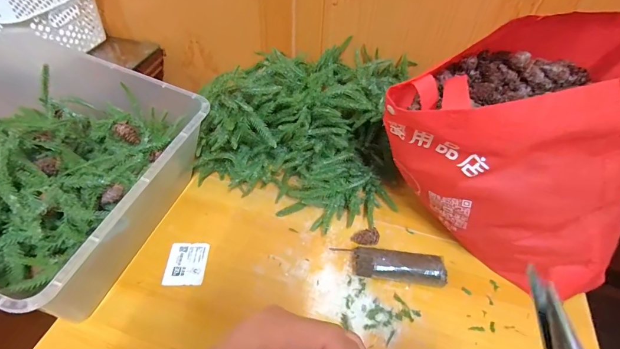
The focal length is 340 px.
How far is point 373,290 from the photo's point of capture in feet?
1.385

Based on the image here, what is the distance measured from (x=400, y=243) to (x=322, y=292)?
0.445ft

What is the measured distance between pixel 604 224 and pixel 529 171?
13.3 centimetres

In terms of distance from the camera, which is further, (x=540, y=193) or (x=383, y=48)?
(x=383, y=48)

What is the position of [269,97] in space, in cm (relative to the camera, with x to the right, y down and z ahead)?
(-6.4, -12.0, 52.9)

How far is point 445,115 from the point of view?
32.1 cm

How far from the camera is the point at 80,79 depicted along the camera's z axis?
718 mm

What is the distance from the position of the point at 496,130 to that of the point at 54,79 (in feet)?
2.559

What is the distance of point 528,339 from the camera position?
393mm

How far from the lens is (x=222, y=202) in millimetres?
506

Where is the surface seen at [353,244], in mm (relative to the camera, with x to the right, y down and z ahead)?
(59, 95, 458)

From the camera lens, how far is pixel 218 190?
0.524m

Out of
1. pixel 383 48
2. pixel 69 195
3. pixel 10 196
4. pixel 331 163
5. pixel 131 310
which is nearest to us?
pixel 10 196

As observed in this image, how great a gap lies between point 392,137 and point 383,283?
18.4cm

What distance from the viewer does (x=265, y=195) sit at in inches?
20.42

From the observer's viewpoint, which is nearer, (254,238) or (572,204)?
(572,204)

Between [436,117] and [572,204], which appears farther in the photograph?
[572,204]

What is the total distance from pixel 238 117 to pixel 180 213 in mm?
162

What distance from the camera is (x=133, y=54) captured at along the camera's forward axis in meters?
0.730

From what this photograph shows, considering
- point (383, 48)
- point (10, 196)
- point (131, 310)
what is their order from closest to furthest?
point (10, 196) < point (131, 310) < point (383, 48)

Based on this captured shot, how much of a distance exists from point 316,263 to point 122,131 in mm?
324

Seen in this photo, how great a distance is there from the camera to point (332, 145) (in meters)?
0.514

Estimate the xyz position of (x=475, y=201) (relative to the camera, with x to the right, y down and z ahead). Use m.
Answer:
(0.198, 0.033, 0.407)
